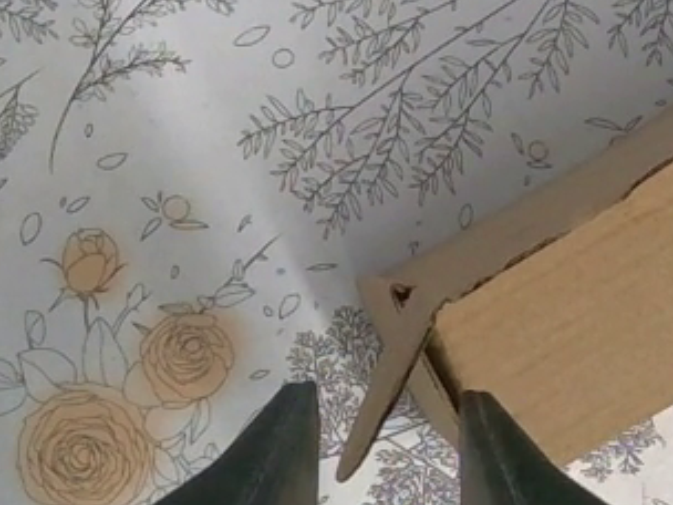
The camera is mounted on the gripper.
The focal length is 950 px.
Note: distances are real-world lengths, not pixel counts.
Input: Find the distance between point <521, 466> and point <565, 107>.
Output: Approximately 20.5 cm.
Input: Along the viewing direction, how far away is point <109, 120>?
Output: Approximately 28.9 cm.
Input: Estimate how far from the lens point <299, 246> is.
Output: Approximately 28.8 cm.
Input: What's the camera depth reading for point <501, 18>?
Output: Approximately 29.4 cm.
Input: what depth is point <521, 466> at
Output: Approximately 10.6 cm.
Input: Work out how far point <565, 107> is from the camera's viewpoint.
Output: Approximately 29.2 cm.
